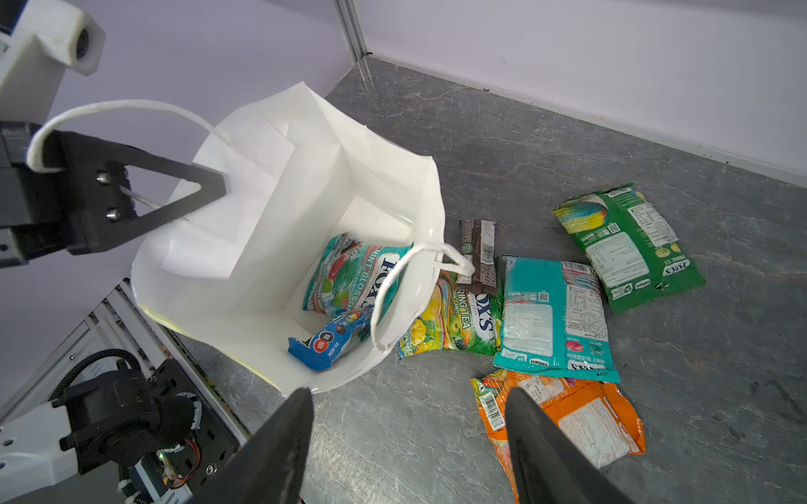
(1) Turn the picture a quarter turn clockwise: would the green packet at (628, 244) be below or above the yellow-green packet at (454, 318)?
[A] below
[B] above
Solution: A
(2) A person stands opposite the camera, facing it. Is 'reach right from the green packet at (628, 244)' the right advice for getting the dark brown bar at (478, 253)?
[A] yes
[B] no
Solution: A
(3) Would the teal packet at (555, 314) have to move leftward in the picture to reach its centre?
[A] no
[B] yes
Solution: B
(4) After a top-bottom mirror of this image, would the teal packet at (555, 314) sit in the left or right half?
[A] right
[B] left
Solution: A
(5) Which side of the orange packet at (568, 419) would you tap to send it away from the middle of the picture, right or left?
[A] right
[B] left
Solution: B
